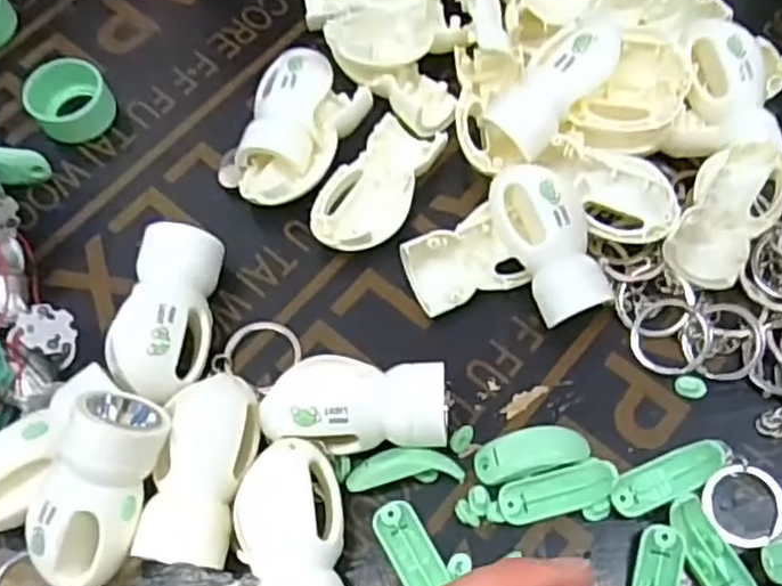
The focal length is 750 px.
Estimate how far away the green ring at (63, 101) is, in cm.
32.9
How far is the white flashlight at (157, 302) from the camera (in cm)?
28.3
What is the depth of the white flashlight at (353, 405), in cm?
27.0
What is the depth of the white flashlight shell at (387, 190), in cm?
30.8
